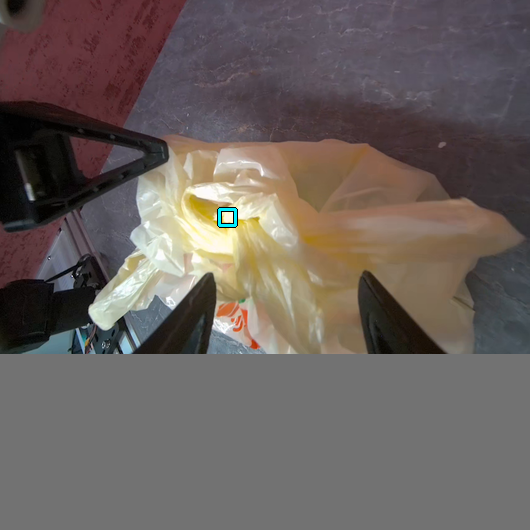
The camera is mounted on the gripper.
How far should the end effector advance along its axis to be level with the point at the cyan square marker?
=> 4.2 cm
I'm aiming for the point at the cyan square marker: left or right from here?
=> left
